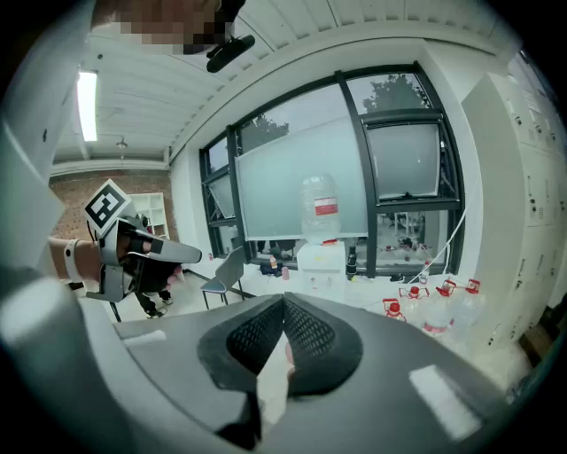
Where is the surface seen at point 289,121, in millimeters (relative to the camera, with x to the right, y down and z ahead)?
(76, -1296, 1385)

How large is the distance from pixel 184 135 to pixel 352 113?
274.8 centimetres

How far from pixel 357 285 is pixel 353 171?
1090 mm

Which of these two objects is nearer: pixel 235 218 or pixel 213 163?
pixel 235 218

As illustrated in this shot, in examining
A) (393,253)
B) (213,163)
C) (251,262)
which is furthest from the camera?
(213,163)

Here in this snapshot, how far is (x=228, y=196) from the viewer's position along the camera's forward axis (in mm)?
2199

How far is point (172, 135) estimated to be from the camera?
5.997 feet

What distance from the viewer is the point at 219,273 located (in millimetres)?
1162

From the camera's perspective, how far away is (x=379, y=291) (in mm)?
943

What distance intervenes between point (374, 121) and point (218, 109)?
1.966m

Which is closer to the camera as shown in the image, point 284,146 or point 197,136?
point 284,146

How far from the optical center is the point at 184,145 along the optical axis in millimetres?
2082

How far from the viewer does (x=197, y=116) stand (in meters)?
1.587

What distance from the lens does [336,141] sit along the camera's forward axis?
3.865 feet

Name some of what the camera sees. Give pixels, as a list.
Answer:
- clear bottle [321,208]

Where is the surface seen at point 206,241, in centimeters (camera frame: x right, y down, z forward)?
(-148.7, 28.5, 240.2)

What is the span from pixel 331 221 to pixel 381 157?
0.932 m

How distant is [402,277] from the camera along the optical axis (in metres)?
0.983
